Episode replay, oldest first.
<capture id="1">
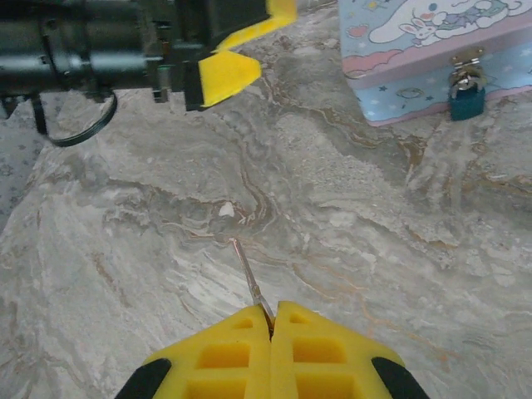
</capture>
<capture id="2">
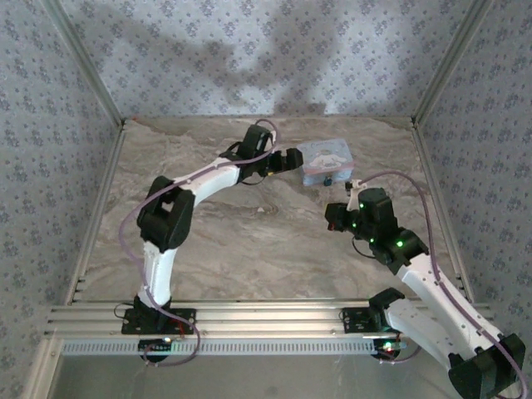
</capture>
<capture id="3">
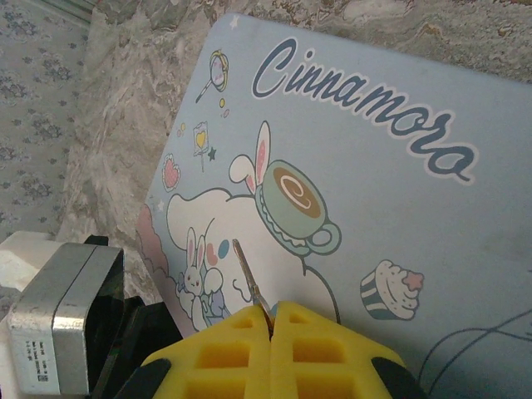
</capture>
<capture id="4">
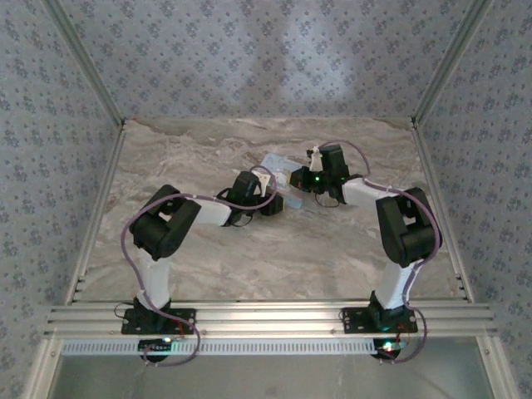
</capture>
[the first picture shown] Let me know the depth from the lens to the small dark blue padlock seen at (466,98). About 257 millimetres.
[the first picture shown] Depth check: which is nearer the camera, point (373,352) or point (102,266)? Point (373,352).
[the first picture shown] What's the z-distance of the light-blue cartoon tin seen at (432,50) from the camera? About 231 millimetres.
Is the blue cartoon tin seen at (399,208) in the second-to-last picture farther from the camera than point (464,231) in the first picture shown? No.
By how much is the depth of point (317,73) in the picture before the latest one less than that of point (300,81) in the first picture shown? 285 millimetres.
